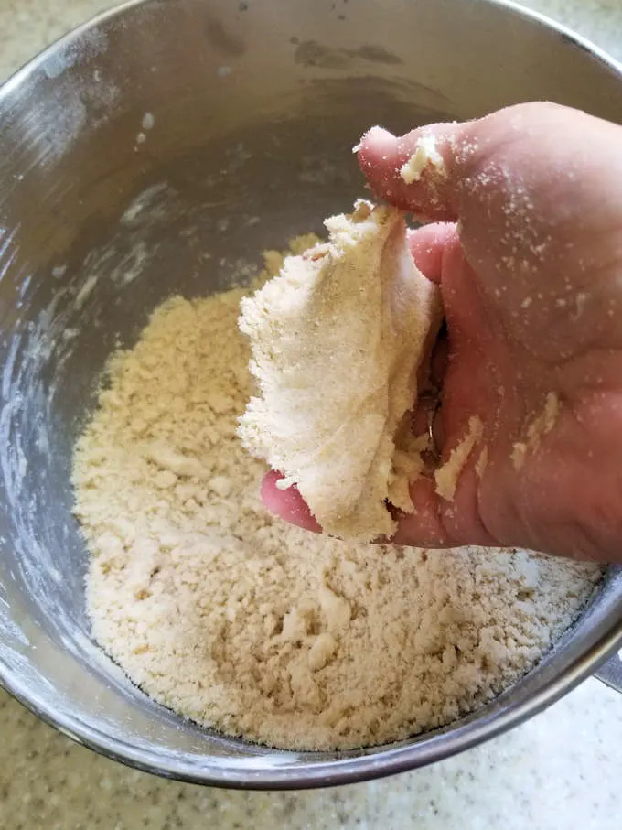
lens-to-clump of squeezed dough seen at [343, 371] distance - 0.304 m
the point at [64, 283] z distance from camera - 0.359 m
the point at [154, 169] z distance from camera - 0.367 m
the point at [392, 60] depth estimate - 0.347 m
the point at [104, 433] range from camera - 0.366 m
d(the clump of squeezed dough seen at [343, 371], the point at [104, 433]) - 0.100 m
